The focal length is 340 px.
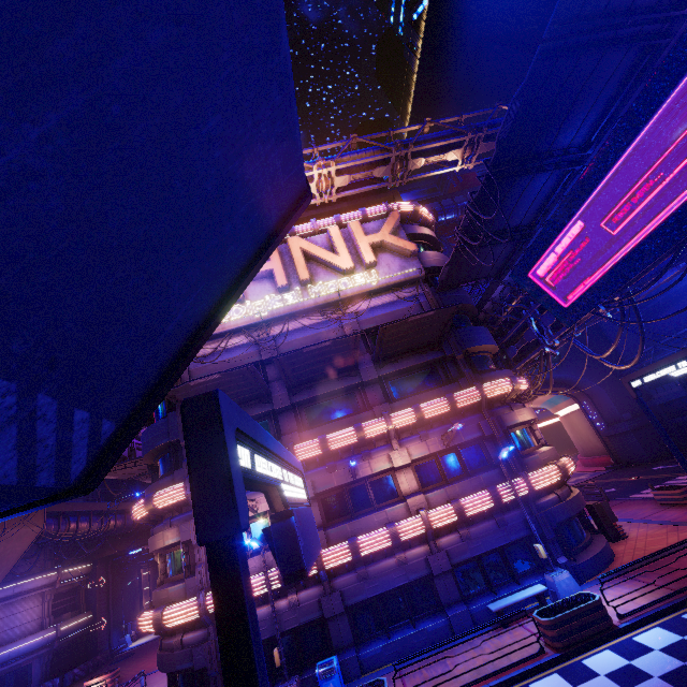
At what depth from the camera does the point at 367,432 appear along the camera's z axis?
1706 centimetres

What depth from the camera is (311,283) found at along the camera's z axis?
66.9 feet

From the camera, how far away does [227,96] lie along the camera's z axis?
3229mm

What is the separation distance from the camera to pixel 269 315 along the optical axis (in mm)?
19625

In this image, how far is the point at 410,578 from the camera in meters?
15.2

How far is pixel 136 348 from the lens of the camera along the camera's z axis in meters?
3.53

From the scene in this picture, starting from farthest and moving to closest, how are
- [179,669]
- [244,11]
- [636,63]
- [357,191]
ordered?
[357,191], [179,669], [636,63], [244,11]

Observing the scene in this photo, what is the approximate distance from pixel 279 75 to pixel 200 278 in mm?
2389

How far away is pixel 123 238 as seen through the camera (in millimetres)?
2881

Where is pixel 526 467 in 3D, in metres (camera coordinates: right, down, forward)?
(9.02, 6.11, 16.94)

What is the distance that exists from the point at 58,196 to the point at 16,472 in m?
2.31

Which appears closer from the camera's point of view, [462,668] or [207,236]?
[207,236]

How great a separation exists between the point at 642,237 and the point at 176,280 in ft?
56.0

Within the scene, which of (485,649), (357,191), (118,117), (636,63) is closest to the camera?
(118,117)

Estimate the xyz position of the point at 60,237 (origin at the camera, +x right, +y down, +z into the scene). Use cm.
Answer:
(-200, -75, 243)

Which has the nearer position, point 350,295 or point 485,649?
point 485,649

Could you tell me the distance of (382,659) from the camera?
46.0 ft

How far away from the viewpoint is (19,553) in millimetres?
21422

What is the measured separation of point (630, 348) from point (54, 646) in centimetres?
6728

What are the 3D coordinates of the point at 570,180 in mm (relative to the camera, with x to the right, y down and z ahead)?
(9785, -7009, 14805)

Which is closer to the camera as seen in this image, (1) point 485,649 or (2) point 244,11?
(2) point 244,11

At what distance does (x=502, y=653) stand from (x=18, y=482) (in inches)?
614

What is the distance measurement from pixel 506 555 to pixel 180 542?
14985 mm
